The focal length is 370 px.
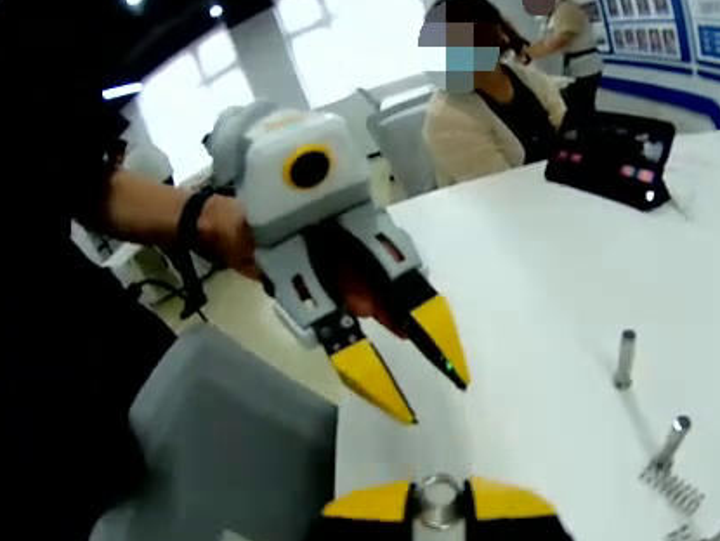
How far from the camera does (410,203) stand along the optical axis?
700 mm

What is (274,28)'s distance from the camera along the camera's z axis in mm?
3667

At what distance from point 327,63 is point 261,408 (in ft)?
14.600

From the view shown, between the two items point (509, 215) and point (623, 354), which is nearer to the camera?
point (623, 354)

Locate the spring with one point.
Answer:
[439,501]

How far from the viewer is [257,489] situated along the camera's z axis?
27.4 cm

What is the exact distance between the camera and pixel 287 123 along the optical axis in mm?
180

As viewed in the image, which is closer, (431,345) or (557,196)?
(431,345)

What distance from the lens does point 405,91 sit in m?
4.000

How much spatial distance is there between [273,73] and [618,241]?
4540mm

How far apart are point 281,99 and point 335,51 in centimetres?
86.3

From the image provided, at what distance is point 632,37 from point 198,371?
3562 millimetres

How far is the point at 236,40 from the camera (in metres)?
3.718

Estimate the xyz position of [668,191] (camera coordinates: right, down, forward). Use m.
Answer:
(0.456, -0.139, 0.399)

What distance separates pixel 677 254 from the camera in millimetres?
303

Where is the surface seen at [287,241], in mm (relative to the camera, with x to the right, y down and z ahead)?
(-43, -17, 213)

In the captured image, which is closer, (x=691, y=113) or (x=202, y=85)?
(x=691, y=113)

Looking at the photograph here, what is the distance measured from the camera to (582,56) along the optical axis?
67.40 inches
